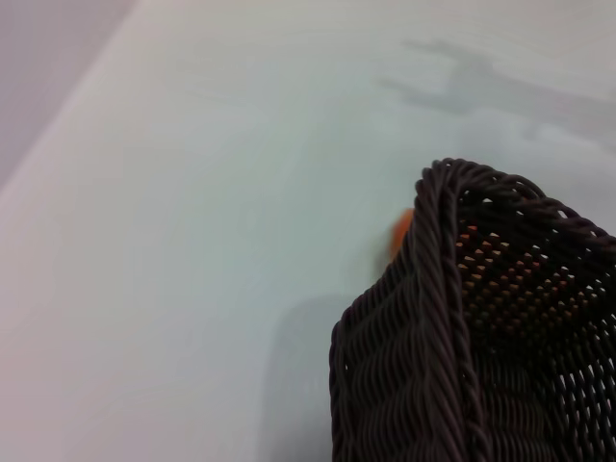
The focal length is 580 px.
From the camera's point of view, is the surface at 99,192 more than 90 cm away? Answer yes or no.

no

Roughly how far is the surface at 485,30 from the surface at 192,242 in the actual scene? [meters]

0.323

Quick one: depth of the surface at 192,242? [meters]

0.381

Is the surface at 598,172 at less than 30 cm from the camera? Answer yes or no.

no

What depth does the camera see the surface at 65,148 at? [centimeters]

41.8

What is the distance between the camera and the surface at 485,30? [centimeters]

51.4

